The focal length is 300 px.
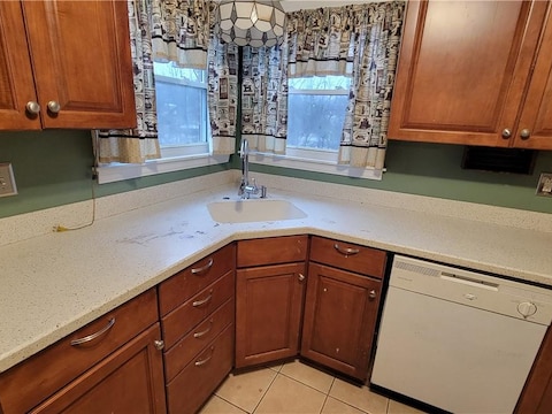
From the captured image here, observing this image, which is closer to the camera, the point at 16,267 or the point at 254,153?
the point at 16,267

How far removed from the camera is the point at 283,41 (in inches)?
73.5

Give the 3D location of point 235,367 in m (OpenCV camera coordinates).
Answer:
(-0.23, 0.88, 1.66)

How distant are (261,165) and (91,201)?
115 cm

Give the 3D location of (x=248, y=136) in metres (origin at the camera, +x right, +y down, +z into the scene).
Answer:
(-0.19, -0.50, 2.11)

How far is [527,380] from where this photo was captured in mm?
1257

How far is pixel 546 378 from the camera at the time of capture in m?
1.22

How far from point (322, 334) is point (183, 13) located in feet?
6.05

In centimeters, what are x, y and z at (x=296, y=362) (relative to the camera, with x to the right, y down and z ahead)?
(12, 95, 183)

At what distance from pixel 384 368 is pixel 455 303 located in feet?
1.71

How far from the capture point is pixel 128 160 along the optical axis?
1411 millimetres

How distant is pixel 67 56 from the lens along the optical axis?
0.91 meters

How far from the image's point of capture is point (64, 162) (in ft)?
4.25

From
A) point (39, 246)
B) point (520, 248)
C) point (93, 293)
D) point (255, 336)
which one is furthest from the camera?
point (255, 336)

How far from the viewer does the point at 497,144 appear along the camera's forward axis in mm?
1343

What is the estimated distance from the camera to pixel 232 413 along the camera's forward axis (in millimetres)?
1502

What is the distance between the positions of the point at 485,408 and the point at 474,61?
1.55 m

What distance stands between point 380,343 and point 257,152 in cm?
141

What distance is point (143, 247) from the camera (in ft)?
3.89

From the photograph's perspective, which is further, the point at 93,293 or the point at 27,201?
the point at 27,201

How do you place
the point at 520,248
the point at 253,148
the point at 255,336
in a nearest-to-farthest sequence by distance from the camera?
1. the point at 520,248
2. the point at 255,336
3. the point at 253,148

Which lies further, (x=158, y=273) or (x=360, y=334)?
(x=360, y=334)

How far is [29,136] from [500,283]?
1.94 metres
